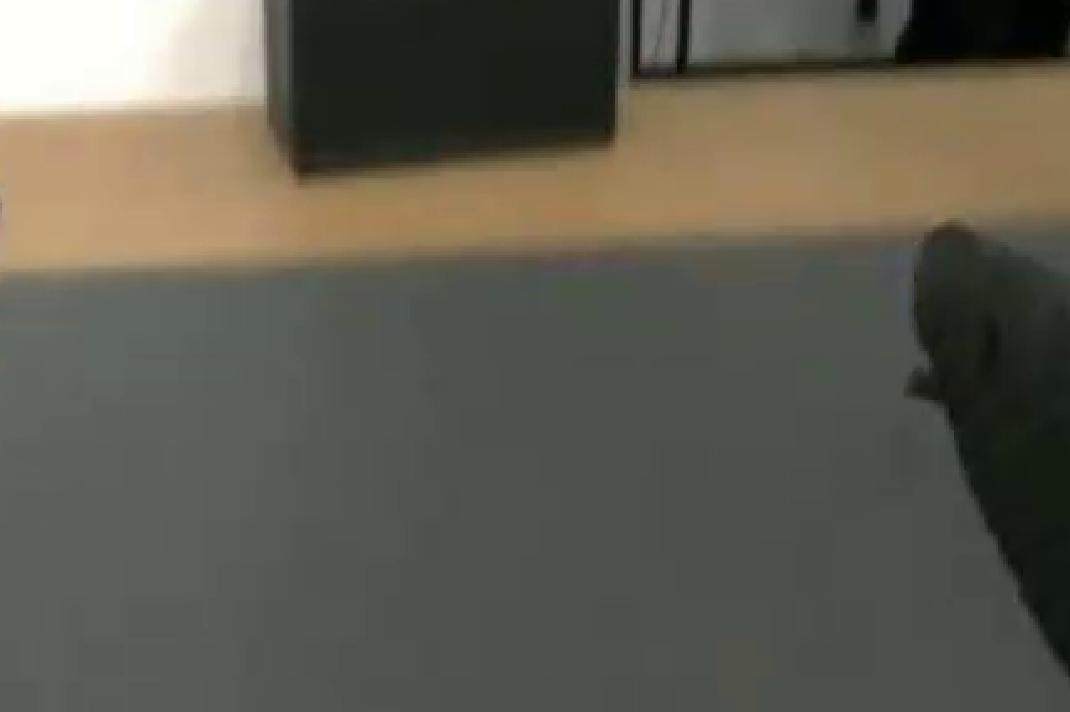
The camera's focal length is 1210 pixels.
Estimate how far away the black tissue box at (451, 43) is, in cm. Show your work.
Actual size ≈ 20.9 cm
Endpoints: (268, 53), (618, 35)
Size in pixels = sqrt((618 - 268)^2 + (53 - 35)^2) = 350 px
Depth = focal length * actual size / size in pixels = 1210 * 20.9 / 350 = 72.3 cm
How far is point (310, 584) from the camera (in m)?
0.382
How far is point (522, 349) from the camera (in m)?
0.513
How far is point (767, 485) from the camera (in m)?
0.423
